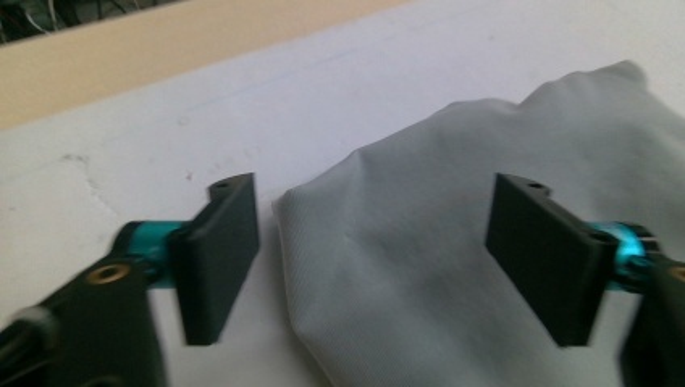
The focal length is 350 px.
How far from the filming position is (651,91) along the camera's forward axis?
20.5cm

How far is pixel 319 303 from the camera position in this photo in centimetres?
11.8

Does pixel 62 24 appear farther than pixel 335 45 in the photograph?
Yes

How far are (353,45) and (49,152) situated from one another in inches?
6.70

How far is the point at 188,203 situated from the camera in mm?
157

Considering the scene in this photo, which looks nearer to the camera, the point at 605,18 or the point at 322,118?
the point at 322,118

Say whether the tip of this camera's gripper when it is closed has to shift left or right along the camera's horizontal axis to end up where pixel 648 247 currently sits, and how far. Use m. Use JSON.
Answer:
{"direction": "right", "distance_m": 0.056}

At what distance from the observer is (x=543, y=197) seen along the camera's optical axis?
89 millimetres

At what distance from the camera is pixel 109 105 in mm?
183

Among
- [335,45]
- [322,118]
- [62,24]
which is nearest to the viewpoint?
[322,118]

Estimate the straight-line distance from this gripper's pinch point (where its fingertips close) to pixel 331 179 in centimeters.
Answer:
4.7

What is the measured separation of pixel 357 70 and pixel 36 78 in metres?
0.191

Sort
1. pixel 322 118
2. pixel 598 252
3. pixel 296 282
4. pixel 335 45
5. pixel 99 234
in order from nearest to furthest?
pixel 598 252
pixel 296 282
pixel 99 234
pixel 322 118
pixel 335 45

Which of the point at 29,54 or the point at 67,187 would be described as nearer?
the point at 67,187

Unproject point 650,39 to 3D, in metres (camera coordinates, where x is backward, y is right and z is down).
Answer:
(-0.229, 0.204, -0.101)

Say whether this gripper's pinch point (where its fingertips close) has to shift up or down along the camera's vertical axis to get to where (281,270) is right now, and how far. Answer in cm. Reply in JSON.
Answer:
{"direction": "down", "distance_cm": 2.4}

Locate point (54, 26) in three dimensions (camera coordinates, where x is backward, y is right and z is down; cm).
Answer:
(-101.7, -84.0, -48.7)

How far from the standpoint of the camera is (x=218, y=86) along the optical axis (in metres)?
0.193

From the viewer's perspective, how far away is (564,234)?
76 mm

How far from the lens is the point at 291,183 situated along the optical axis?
16.5 cm

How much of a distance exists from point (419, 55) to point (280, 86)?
0.087m

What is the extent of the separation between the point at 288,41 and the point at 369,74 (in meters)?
0.056

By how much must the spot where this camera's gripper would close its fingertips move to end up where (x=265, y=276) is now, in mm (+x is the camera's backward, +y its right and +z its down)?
(-29, -41, 27)

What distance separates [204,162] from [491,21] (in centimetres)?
20.4

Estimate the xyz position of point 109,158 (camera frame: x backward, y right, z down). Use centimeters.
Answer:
(-16.6, -11.1, -1.6)

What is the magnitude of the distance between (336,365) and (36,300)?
0.386ft

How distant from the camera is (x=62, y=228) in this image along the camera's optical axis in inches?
5.82
